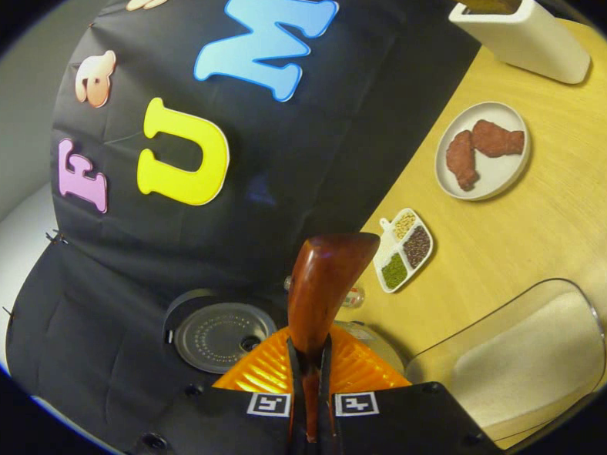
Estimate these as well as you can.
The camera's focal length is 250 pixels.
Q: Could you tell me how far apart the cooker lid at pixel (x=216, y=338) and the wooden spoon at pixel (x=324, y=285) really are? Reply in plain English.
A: Close to 40.5 centimeters.
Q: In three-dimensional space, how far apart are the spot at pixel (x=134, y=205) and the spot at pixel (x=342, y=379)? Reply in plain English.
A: ~91.4 centimeters
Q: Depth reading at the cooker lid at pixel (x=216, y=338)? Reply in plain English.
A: Maybe 39.5 centimeters.
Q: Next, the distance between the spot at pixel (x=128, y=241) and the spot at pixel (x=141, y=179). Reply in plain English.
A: That's roughly 33.2 centimeters.
